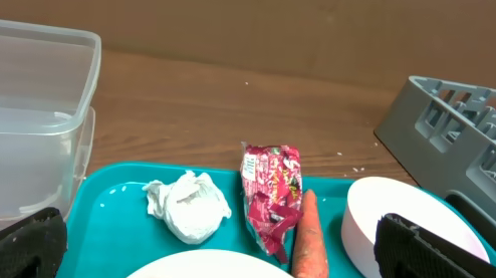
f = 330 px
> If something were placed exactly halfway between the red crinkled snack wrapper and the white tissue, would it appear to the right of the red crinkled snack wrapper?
no
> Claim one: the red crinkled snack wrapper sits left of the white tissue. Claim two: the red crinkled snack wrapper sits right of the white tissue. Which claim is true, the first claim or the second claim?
the second claim
